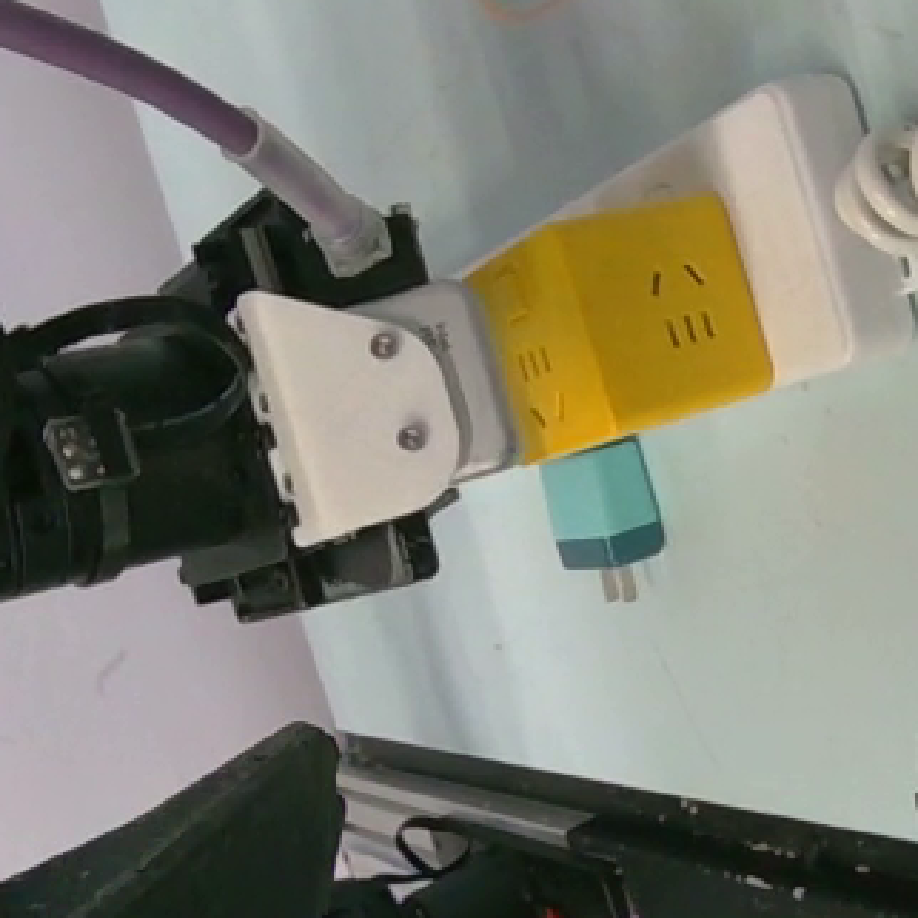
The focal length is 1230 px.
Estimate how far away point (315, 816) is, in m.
0.131
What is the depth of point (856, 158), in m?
0.312
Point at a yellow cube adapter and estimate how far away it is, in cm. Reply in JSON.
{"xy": [617, 297], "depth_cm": 32.8}
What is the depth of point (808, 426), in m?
0.395
